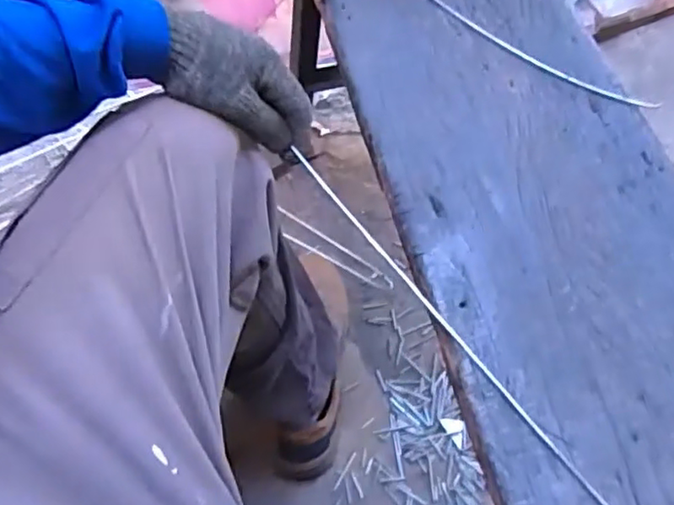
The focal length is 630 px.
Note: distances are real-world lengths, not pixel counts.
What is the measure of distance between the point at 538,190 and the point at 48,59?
1.233ft

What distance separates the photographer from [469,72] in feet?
1.863

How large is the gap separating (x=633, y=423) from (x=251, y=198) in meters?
0.327

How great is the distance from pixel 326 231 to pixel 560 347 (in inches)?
21.00

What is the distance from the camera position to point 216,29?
18.52 inches

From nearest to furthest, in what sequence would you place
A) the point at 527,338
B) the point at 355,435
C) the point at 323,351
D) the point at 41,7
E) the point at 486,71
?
1. the point at 41,7
2. the point at 527,338
3. the point at 486,71
4. the point at 323,351
5. the point at 355,435

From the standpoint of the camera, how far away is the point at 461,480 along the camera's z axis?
2.644ft

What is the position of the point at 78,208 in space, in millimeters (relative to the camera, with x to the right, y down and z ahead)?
(-171, -30, 435)

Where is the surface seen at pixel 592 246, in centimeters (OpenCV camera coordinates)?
(20.7, -0.5, 49.6)

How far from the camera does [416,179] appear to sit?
0.527 m

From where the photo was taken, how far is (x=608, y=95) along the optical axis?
0.566 metres

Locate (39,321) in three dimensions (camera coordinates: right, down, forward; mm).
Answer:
(-188, 43, 423)

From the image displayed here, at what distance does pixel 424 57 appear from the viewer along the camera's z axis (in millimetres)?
569

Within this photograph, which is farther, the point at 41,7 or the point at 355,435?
the point at 355,435

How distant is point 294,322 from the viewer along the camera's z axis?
627 mm

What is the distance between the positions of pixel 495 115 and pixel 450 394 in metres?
0.435

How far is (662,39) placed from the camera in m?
1.110

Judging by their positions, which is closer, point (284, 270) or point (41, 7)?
point (41, 7)

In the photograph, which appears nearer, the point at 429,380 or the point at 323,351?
the point at 323,351

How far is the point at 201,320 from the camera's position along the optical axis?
461 millimetres

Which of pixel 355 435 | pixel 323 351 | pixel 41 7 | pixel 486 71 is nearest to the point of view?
pixel 41 7

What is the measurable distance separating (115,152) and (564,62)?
1.372 ft

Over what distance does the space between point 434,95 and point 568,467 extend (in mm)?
321
